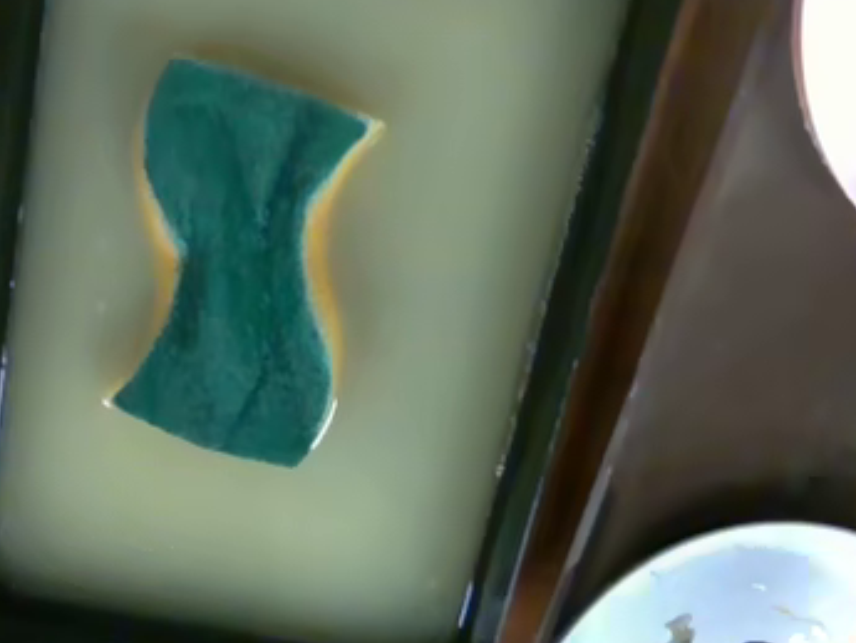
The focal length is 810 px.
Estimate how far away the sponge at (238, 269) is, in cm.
25.6
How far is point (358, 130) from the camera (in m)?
0.252
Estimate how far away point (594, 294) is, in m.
0.270
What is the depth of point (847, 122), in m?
0.264
